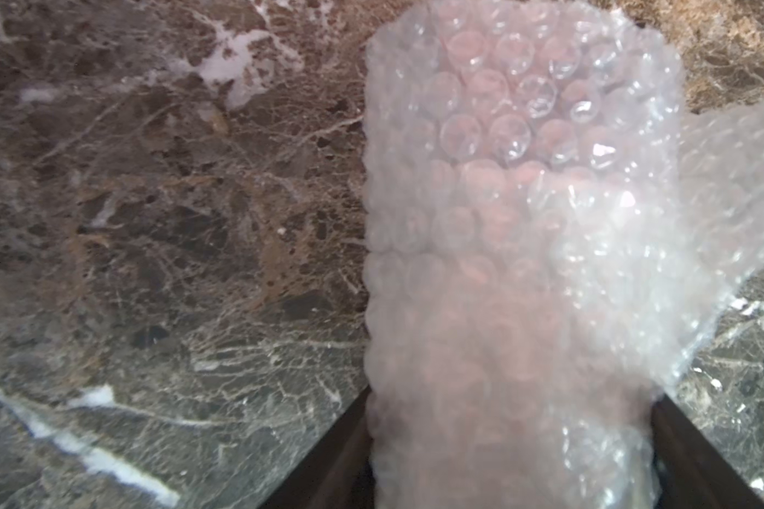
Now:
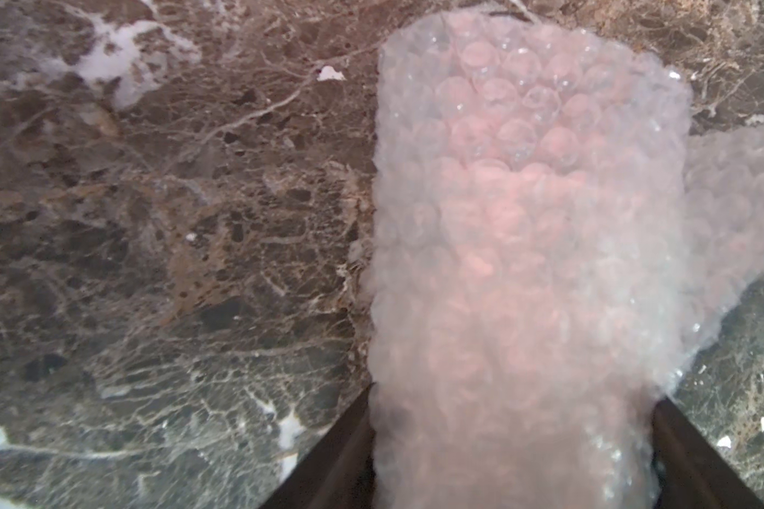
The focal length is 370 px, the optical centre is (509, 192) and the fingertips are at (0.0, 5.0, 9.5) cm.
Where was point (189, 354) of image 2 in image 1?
[271, 339]
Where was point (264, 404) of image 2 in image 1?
[331, 393]
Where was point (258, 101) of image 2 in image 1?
[349, 110]
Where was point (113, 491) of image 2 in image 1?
[196, 457]
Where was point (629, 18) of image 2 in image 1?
[696, 54]
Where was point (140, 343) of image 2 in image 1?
[231, 324]
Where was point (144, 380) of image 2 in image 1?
[231, 358]
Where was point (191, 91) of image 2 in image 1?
[292, 96]
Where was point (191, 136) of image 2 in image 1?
[289, 138]
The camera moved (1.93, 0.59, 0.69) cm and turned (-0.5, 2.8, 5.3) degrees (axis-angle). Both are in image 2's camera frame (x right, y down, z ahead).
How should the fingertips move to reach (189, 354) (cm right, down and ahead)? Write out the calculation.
Same point in image 1: (271, 339)
Lens distortion: small
Without the rotation = (271, 339) rotated by (0.5, -2.8, -5.3) degrees = (261, 363)
Shift in x = 261 − 189 = 72 px
Pixels from centre = 261 − 509 = -248 px
Depth = (focal length × move right − pixels from centre × move ahead) ÷ shift = (370 × 1.93 − (-248) × 0.69) ÷ 72 = (714.1 − (-171.12)) ÷ 72 = 885.22 ÷ 72 = 12.3 cm
Right of the camera ≈ -10.7 cm
Down from the camera ≈ 5.1 cm
Offset = (right, down, depth) − fingertips = (-10.7, 5.1, 12.3) − (0.0, 5.0, 9.5) = (-10.7, 0.1, 2.8) cm
Would closing now pinch that exact spot? no
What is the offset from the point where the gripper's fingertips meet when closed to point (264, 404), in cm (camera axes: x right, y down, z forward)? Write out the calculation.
Same point in image 1: (331, 393)
Lens distortion: small
Without the rotation = (331, 393) rotated by (0.5, -2.8, -5.3) degrees = (329, 410)
Shift in x = 329 − 264 = 65 px
Pixels from centre = 329 − 509 = -180 px
Depth = (focal length × move right − pixels from centre × move ahead) ÷ shift = (370 × 1.93 − (-180) × 0.69) ÷ 65 = (714.1 − (-124.2)) ÷ 65 = 838.3 ÷ 65 = 12.9 cm
Right of the camera ≈ -8.6 cm
Down from the camera ≈ 6.9 cm
Offset = (right, down, depth) − fingertips = (-8.6, 6.9, 12.9) − (0.0, 5.0, 9.5) = (-8.6, 1.9, 3.4) cm
Would closing now pinch that exact spot? no
